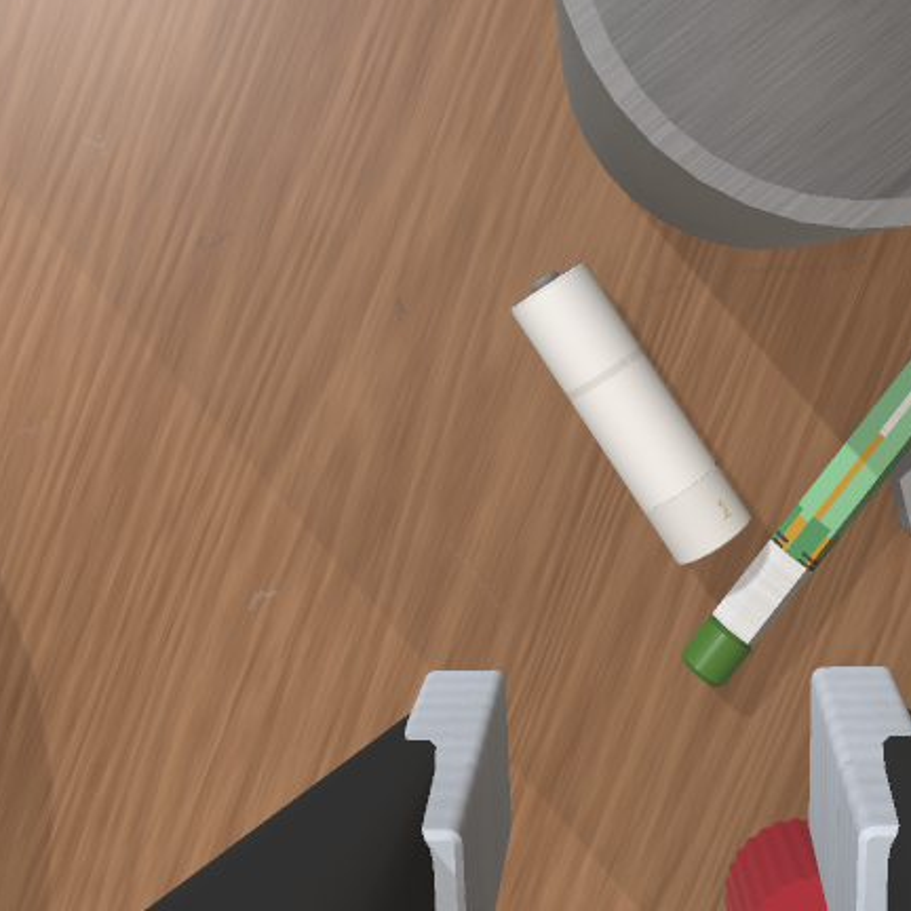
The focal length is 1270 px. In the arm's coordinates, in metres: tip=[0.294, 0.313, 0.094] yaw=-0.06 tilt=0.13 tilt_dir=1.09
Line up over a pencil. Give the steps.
Pencil: at (857, 471)
Spot straight below the gripper: (625, 540)
Gap right in the picture ≈ 0.037 m
Gap up in the picture ≈ 0.012 m
Picture right, in the arm's axes = (cos(yaw), sin(yaw)) = (cos(-0.06), sin(-0.06)) = (0.998, -0.060)
Picture up, in the arm's axes = (-sin(yaw), cos(yaw)) = (0.060, 0.998)
Move = gap right × picture right + gap up × picture up = 0.037 × (0.998, -0.060) + 0.012 × (0.060, 0.998) = (0.038, 0.010) m
Goal = tip + move = (0.294, 0.313) + (0.038, 0.010) = (0.332, 0.323) m
Distance to move = √(0.038² + 0.010²) = 0.039 m
Lined up to begin with (within 0.02 m)? 0.039 ≥ 0.02, so no
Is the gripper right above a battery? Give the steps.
Battery: at (631, 414)
Spot straight below the gripper: (625, 540)
Gap right in the picture ≈ 0.001 m
Gap up in the picture ≈ 0.023 m
Picture right, in the arm's axes = (cos(yaw), sin(yaw)) = (cos(-0.06), sin(-0.06)) = (0.998, -0.060)
Picture up, in the arm's axes = (-sin(yaw), cos(yaw)) = (0.060, 0.998)
Move = gap right × picture right + gap up × picture up = 0.001 × (0.998, -0.060) + 0.023 × (0.060, 0.998) = (0.002, 0.023) m
Goal = tip + move = (0.294, 0.313) + (0.002, 0.023) = (0.296, 0.336) m
Distance to move = √(0.002² + 0.023²) = 0.023 m
Lined up (within 0.02 m)? 0.023 ≥ 0.02, so no
